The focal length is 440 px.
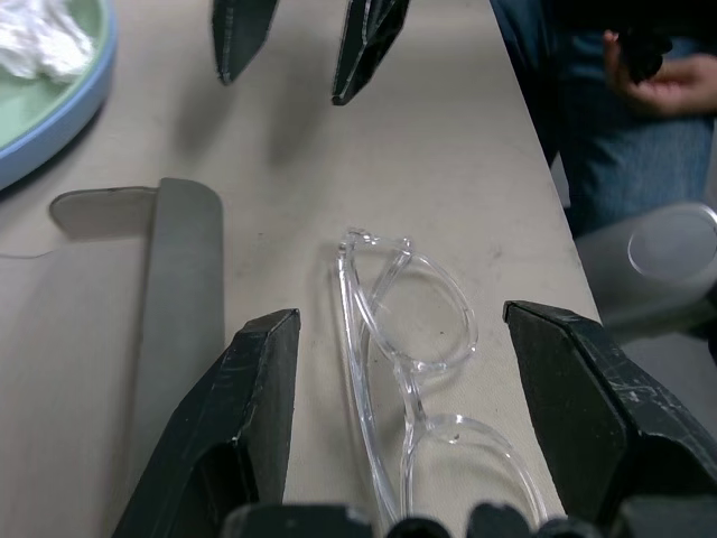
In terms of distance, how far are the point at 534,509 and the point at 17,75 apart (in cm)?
28.5

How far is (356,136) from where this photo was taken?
0.204 m

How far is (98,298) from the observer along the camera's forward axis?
0.154 metres

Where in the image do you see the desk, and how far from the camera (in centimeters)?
[471,168], 19.5 centimeters

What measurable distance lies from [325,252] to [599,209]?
0.476 meters

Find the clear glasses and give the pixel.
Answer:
(411,396)

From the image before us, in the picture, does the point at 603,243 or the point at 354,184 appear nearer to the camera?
the point at 354,184

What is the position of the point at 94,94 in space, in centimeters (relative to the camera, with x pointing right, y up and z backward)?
(-11.2, 7.5, -18.5)

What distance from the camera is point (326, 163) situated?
195 mm

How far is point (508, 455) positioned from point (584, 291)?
0.070 meters

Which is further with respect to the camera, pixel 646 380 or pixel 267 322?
pixel 267 322

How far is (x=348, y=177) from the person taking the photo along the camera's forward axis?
0.628 ft

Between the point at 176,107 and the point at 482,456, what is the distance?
7.80 inches

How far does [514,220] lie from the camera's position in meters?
0.180

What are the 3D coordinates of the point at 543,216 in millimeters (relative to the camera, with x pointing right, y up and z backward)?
(76, 23, -182)

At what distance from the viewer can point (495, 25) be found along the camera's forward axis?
0.249m

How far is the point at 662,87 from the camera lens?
1.647 ft

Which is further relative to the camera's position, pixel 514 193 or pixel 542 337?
pixel 514 193

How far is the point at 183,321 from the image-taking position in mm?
125
